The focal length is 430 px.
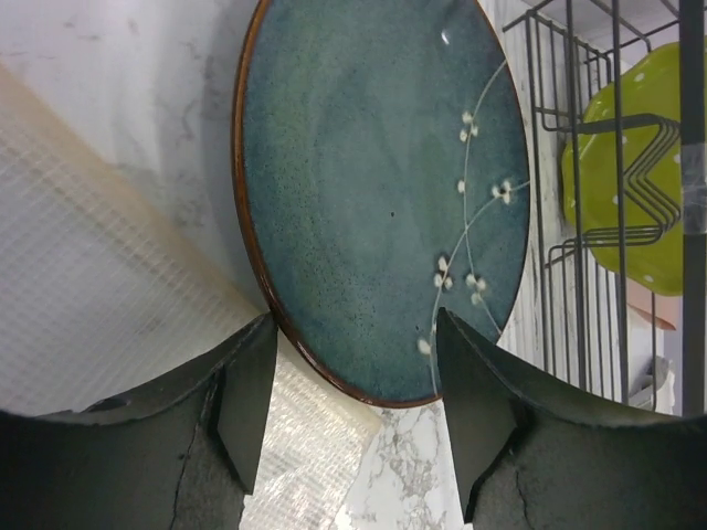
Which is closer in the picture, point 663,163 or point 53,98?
point 53,98

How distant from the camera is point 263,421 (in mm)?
127

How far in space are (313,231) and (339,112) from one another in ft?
0.175

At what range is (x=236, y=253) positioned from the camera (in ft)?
0.530

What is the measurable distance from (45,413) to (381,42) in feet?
0.626

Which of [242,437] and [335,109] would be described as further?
[335,109]

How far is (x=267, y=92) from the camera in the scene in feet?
0.500

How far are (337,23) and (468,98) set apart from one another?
9.9 centimetres

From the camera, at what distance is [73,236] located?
0.123 metres

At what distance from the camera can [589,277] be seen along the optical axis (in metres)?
0.449

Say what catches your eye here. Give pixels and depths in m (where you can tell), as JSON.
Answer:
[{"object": "white mesh mat", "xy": [112, 277]}, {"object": "dark teal-grey plate", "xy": [376, 188], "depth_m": 0.205}]

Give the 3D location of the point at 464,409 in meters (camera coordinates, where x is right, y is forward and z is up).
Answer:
(0.026, 0.107, -0.035)

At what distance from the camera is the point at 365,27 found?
18.9 cm

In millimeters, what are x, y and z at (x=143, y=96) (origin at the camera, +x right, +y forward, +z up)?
(-69, 136, 54)

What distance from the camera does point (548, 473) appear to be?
0.060 metres

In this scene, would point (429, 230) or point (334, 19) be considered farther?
point (429, 230)

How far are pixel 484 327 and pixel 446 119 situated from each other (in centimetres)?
12.0

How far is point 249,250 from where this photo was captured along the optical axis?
146 mm
